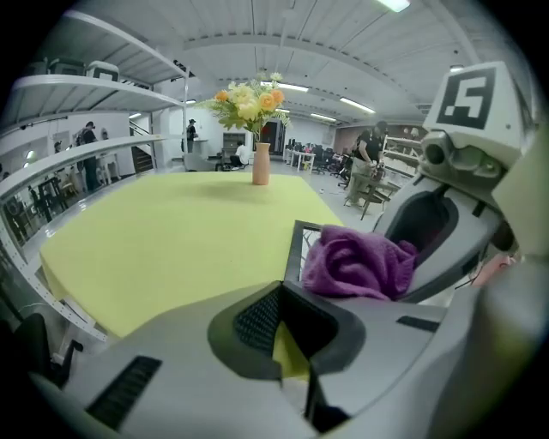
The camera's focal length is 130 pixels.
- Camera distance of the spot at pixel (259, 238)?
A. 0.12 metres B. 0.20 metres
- B. 0.20 metres
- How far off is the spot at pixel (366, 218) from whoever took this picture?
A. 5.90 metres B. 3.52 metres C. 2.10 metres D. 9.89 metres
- C. 2.10 metres
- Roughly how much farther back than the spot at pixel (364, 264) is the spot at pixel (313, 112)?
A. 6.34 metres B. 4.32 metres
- B. 4.32 metres
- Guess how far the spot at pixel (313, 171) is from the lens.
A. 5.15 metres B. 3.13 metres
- A. 5.15 metres
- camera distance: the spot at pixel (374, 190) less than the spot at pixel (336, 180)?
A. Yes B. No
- A. Yes
